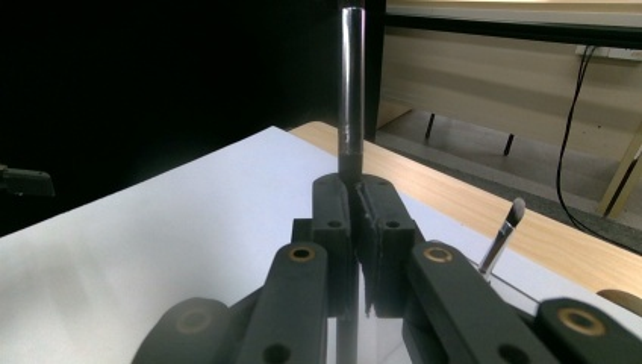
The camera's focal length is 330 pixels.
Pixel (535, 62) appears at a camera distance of 118.1 centimetres.
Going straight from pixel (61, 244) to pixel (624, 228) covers 165.0 centimetres.
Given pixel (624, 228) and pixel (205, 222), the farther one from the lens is pixel (624, 228).
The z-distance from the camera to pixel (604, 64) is 104.7 centimetres.
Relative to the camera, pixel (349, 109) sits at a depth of 11.0 centimetres.
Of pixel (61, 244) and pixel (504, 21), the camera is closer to pixel (61, 244).
